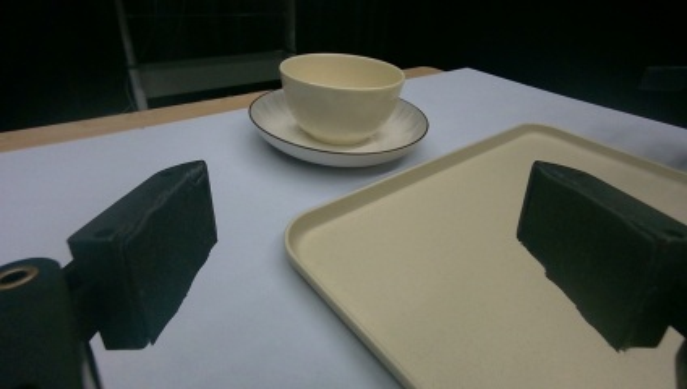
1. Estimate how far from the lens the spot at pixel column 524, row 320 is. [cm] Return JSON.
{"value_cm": 19.7}
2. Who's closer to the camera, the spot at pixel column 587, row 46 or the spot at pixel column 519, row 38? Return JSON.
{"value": "spot at pixel column 587, row 46"}
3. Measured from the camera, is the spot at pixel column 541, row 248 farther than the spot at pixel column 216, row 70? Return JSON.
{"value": false}
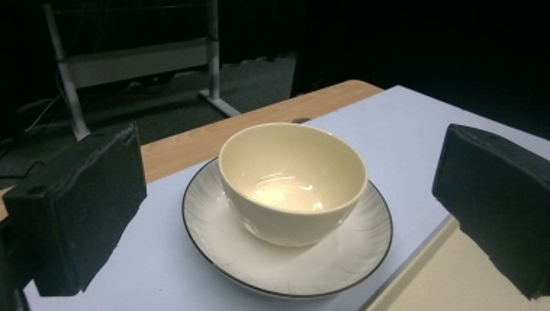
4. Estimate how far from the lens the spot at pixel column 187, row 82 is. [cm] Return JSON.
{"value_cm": 217.2}
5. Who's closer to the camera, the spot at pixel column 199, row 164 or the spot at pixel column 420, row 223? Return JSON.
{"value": "spot at pixel column 420, row 223"}
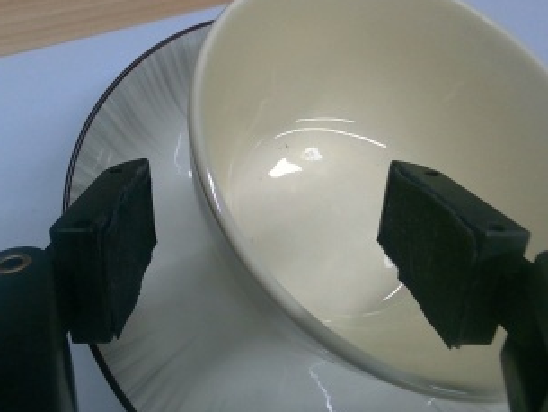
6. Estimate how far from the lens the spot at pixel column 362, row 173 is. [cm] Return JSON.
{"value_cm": 17.9}
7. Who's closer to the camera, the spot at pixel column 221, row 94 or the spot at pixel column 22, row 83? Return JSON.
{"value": "spot at pixel column 221, row 94"}
